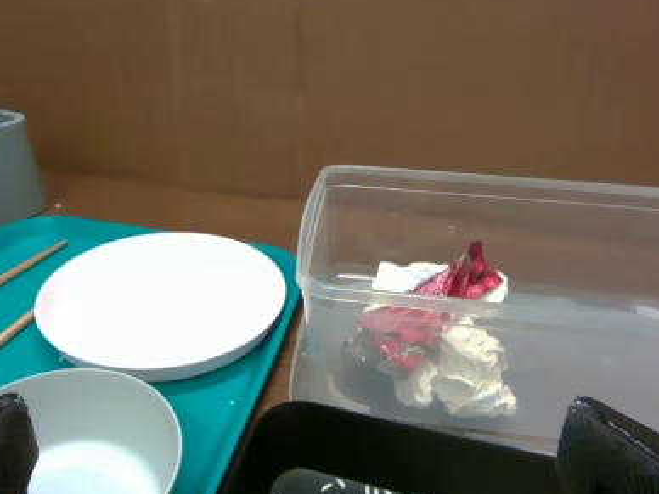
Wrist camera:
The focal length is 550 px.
Can you estimate how far the brown cardboard wall seen at (437, 38) is from pixel (184, 399) (cm)?
Answer: ~40.7 cm.
How far from the camera would you say the brown cardboard wall seen at (437, 38) is (cm)?
Answer: ~53.7 cm.
Camera distance of pixel (418, 370) (cm)?
Answer: ~30.9 cm.
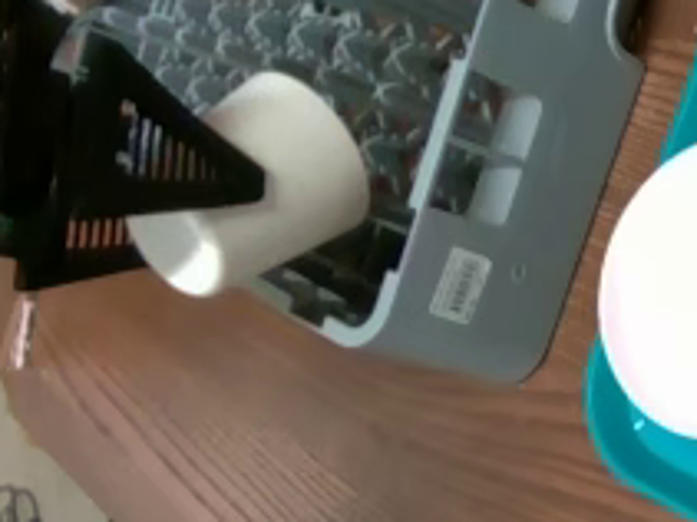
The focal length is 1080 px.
Can you estimate how far the cup seen at (282, 170) is from pixel (226, 110) (cm)?
Answer: ~4.4 cm.
How far from the camera would you say the cup seen at (282, 170) is (cm)?
Answer: ~46.6 cm.
Camera distance of pixel (450, 484) (cm)?
Answer: ~56.8 cm.
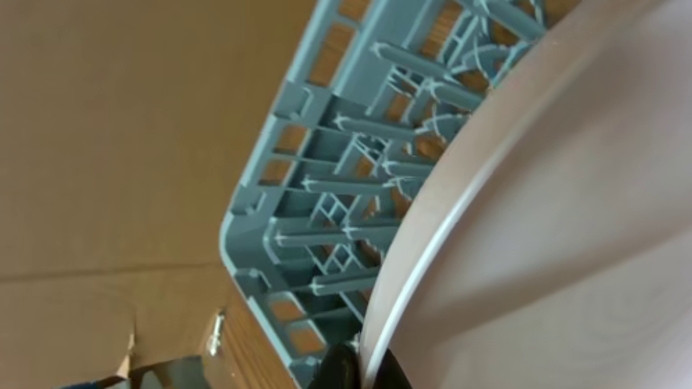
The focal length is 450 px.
Can you estimate how far the pale-pink plate seen at (610, 206) is from pixel (309, 29) (cm)?
Answer: ~25.0 cm.
How far from the camera would you say the pale-pink plate seen at (610, 206) is (cm)?
Answer: ~11.4 cm.
Camera distance of pixel (128, 217) (cm)?
Answer: ~42.6 cm.
